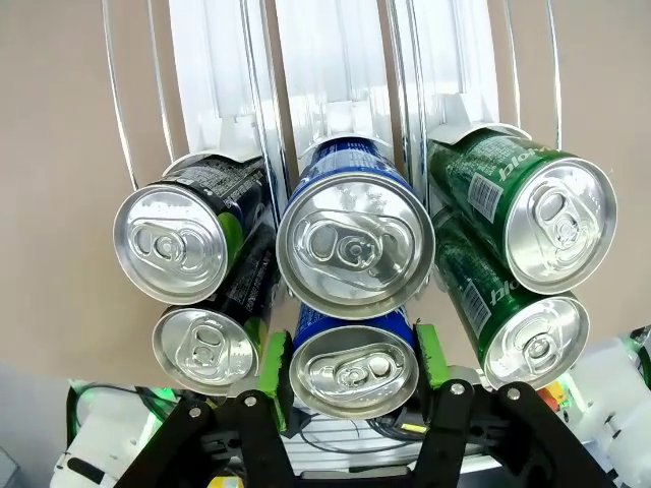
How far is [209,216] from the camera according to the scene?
13.3 centimetres

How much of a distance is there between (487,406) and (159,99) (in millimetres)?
264

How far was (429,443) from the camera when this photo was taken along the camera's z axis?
0.261 feet

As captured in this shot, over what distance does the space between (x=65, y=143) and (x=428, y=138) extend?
11.13 inches

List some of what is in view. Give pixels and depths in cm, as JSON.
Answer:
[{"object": "glossy plastic rack", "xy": [336, 71], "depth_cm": 21.7}]

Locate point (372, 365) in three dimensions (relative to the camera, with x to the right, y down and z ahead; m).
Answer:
(0.017, 0.042, 0.127)

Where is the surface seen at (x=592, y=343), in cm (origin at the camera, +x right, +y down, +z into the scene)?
(28.1, 10.0, 30.5)

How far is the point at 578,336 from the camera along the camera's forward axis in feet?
0.426

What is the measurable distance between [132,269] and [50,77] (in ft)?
0.733

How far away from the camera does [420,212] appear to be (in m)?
0.115

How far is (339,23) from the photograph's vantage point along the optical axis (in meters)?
0.204

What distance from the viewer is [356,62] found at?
21.4cm

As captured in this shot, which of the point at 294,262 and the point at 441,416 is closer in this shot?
the point at 441,416

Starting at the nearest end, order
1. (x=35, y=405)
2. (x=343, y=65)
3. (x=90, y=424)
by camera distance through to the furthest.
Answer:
(x=343, y=65)
(x=90, y=424)
(x=35, y=405)

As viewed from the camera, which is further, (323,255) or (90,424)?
(90,424)

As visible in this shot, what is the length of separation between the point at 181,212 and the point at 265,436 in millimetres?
87

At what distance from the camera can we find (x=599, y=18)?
0.187 meters

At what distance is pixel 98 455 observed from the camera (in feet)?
1.336
